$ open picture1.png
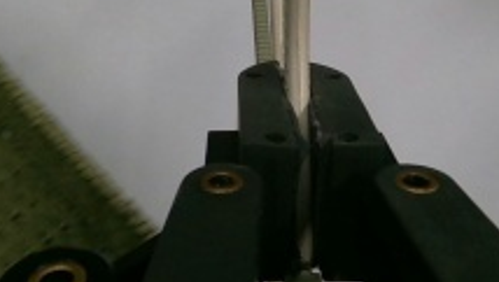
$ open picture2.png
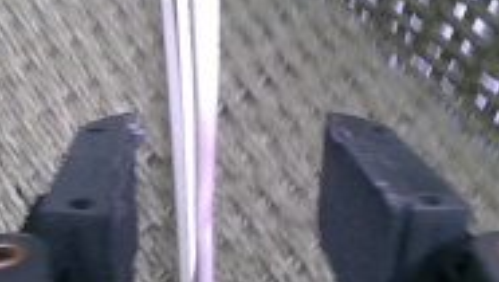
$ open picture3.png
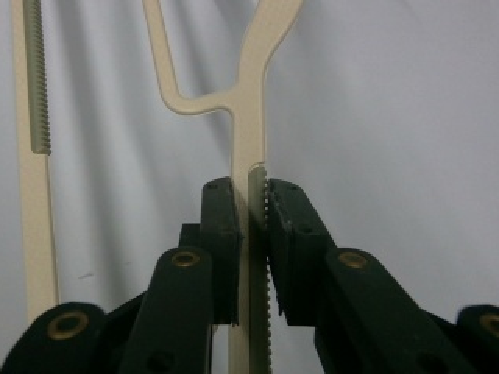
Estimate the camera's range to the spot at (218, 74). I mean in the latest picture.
16.8 cm.
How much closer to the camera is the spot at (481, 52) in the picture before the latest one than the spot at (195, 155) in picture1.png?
9.2 cm.
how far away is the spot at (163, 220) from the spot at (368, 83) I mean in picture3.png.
12.1 cm.
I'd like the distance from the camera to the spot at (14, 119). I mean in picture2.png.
24.5 cm.
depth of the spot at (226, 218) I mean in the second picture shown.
23.1 cm.
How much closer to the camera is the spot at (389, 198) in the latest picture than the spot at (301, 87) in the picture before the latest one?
9.9 cm.
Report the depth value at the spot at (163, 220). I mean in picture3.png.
15.1 cm.
